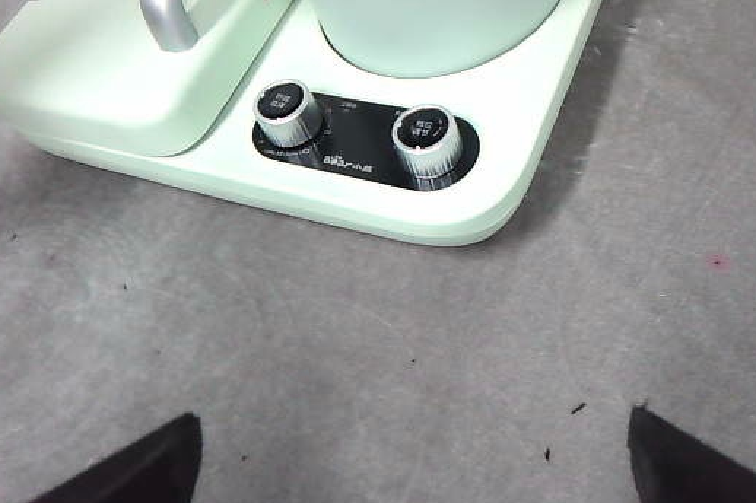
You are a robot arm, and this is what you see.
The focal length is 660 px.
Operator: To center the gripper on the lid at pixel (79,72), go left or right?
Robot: Left.
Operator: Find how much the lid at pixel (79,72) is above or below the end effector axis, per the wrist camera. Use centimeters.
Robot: 4.3cm up.
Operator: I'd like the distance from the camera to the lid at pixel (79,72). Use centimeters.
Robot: Around 39.1cm.
